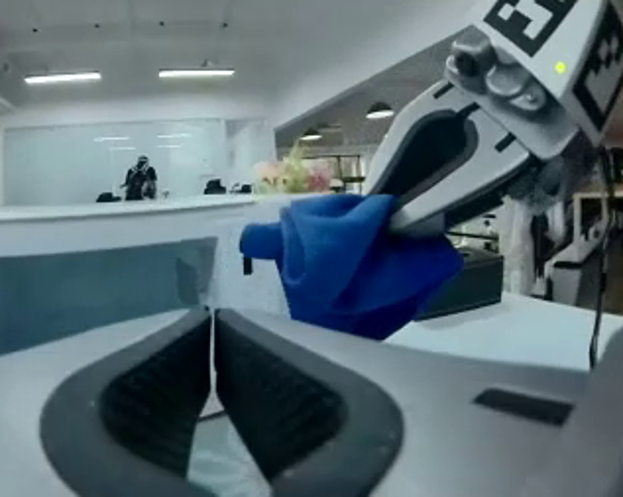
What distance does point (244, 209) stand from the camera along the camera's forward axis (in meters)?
0.316

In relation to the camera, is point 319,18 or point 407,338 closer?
point 407,338

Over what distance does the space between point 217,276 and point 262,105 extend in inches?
247.14

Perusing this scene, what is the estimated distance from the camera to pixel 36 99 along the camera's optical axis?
3428 mm

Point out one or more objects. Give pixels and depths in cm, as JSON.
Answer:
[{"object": "cloth", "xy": [352, 264], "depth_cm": 17.5}]

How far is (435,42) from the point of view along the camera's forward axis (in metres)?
2.592

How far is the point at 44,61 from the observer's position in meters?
3.126

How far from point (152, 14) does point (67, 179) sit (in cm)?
332.3

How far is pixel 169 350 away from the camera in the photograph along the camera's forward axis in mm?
84

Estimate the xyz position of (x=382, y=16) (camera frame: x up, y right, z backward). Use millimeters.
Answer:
(2633, 1037, -2955)

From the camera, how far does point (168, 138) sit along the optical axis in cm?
481.5

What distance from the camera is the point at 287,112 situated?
18.109ft

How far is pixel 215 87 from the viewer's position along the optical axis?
17.016 feet

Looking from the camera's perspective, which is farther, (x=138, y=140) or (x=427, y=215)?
(x=138, y=140)

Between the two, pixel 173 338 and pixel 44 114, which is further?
pixel 44 114

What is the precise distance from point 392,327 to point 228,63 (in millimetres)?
6371

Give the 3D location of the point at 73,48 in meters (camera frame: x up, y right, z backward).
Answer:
(3.312, -3.922, -3.146)

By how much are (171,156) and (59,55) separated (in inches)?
115.26
